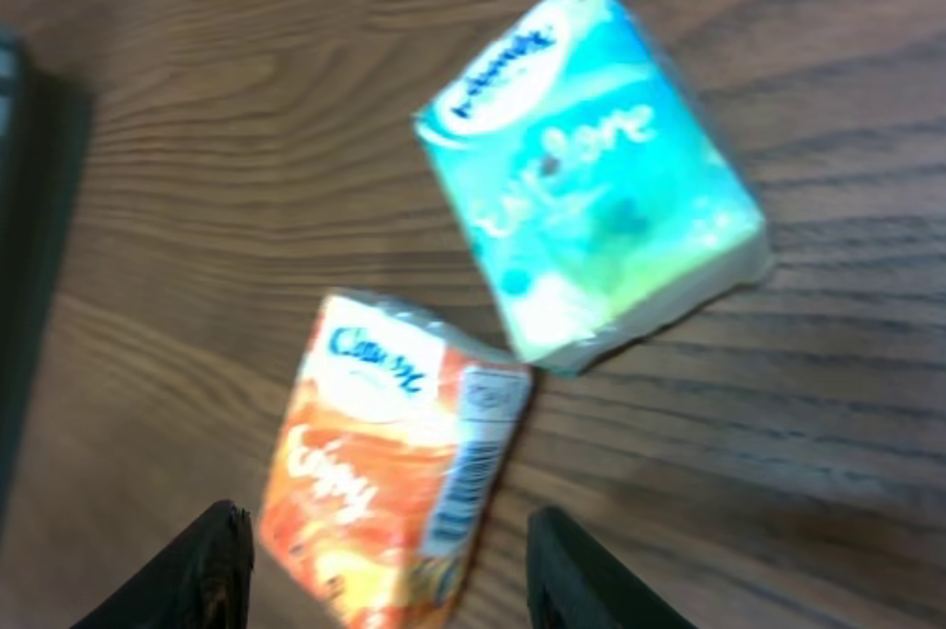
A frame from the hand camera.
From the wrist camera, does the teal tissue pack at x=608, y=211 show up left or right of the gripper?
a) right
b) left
a

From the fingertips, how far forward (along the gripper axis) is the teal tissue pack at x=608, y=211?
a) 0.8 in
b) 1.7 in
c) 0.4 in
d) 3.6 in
b

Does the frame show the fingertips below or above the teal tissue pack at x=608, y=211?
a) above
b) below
b

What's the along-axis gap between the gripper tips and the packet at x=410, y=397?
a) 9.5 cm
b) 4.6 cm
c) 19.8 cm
b

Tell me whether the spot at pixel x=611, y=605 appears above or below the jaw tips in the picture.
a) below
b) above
a

